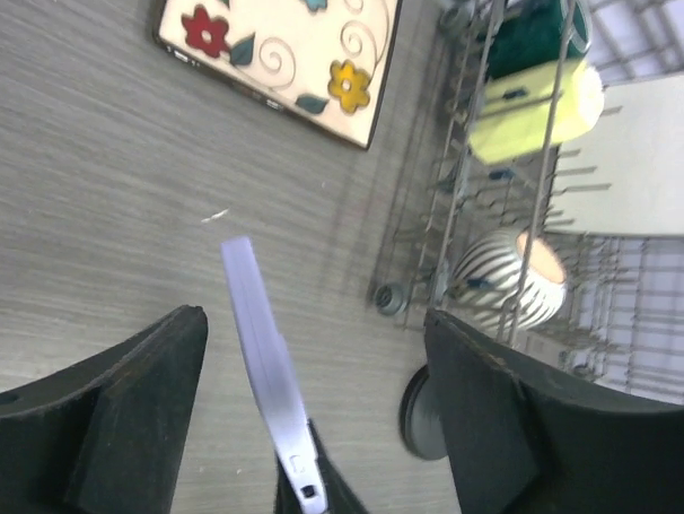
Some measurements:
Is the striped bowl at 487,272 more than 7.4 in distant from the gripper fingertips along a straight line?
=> yes
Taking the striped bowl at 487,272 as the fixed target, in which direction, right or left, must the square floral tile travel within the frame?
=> right
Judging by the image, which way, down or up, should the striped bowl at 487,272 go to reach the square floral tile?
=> up
